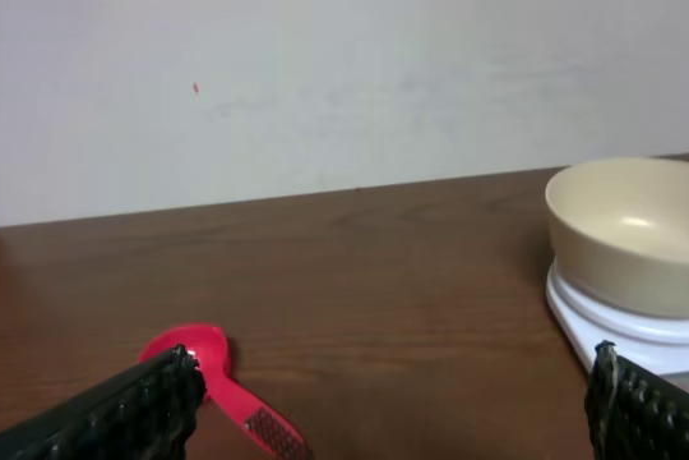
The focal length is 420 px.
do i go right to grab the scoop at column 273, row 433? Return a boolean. false
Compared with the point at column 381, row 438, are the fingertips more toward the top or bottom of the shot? top
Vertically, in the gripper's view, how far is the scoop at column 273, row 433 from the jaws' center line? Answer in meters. 0.163 down
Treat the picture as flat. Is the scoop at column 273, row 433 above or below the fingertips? below
